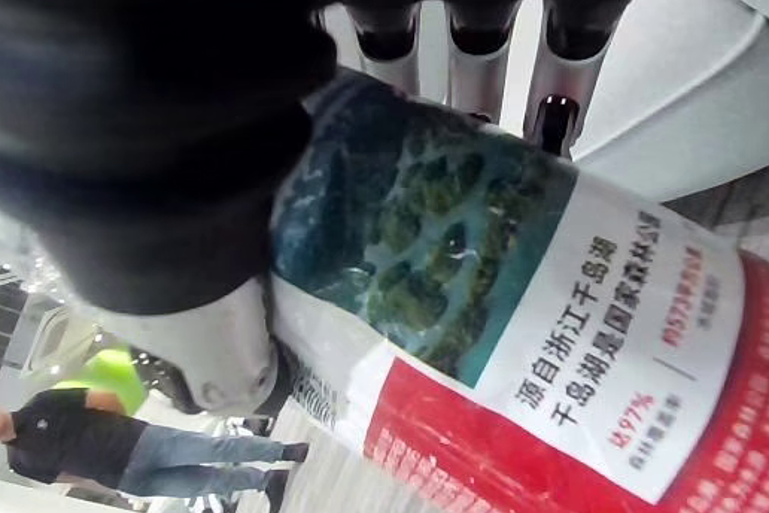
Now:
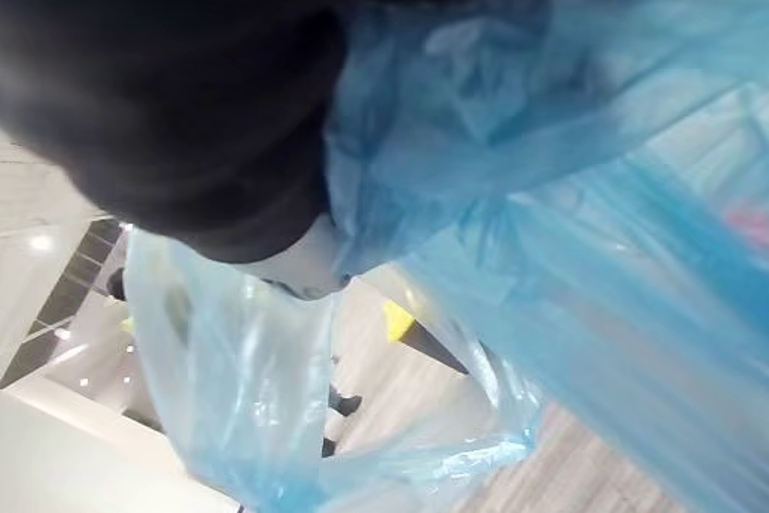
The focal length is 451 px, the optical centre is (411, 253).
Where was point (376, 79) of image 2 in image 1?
moved
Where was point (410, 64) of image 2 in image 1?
moved
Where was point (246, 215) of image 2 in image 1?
on the gripper
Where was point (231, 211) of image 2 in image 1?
on the gripper
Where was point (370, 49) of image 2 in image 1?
moved
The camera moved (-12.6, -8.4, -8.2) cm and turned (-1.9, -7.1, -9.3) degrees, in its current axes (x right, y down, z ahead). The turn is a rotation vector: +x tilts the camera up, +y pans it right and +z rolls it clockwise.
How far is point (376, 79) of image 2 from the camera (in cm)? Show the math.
In image 1: it moved, so can't triangulate
Depth ≈ 8.6 cm
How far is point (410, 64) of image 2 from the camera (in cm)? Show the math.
In image 1: it moved, so can't triangulate
Depth ≈ 8.7 cm
